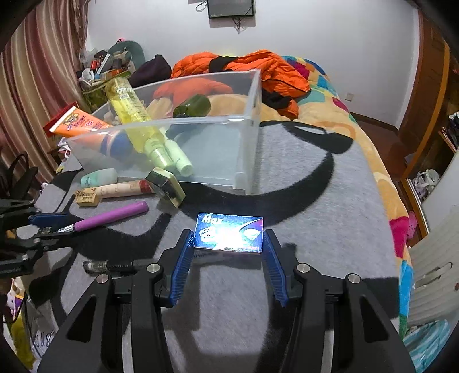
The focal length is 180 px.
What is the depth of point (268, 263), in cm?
9.6
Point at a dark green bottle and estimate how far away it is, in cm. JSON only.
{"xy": [195, 106], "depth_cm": 23.1}
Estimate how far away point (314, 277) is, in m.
0.067
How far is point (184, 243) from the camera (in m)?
0.100
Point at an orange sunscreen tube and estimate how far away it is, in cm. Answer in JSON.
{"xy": [80, 123], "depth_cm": 16.9}
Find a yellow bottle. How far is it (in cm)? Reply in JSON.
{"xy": [129, 106], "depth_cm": 19.7}
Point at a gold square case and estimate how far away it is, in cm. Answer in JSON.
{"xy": [166, 186], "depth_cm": 14.3}
